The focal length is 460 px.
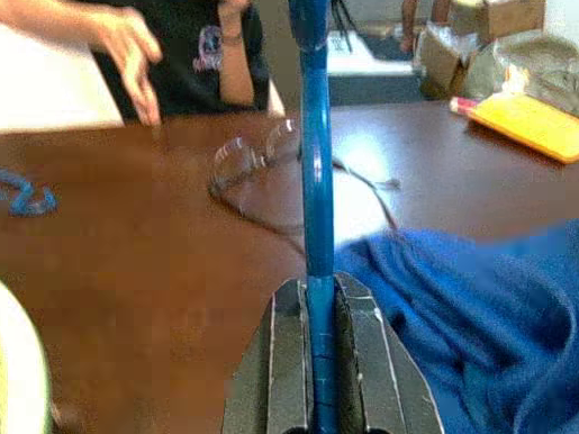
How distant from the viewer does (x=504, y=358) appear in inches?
9.45

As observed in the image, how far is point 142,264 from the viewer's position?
15.33 inches

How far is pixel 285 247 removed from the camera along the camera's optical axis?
0.407 metres

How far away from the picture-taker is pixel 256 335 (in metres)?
0.083

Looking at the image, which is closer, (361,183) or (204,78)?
(361,183)

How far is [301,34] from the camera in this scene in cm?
9.2

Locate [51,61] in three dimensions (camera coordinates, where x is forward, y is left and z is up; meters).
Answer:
(0.729, 0.378, 0.246)

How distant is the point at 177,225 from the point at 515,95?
50.0cm

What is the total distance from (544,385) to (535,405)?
0.010 m

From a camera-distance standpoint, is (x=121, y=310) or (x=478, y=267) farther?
(x=121, y=310)

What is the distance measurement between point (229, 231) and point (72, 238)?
0.143m

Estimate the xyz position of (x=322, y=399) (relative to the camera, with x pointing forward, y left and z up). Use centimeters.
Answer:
(8.4, -0.6, -3.4)

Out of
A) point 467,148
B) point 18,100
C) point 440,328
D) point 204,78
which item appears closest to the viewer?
point 440,328

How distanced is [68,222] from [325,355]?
413 mm

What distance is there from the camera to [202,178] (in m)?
0.505

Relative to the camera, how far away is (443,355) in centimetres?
26.1

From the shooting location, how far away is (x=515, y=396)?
0.222 meters

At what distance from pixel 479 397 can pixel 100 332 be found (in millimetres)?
253

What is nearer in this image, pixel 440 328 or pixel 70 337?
pixel 440 328

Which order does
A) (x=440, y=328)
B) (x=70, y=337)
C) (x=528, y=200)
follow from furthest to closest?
(x=528, y=200) → (x=70, y=337) → (x=440, y=328)

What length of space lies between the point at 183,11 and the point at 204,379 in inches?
32.36

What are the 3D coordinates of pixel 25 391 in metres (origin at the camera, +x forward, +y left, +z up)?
(0.175, 0.104, -0.069)

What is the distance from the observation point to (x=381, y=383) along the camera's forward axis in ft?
0.233
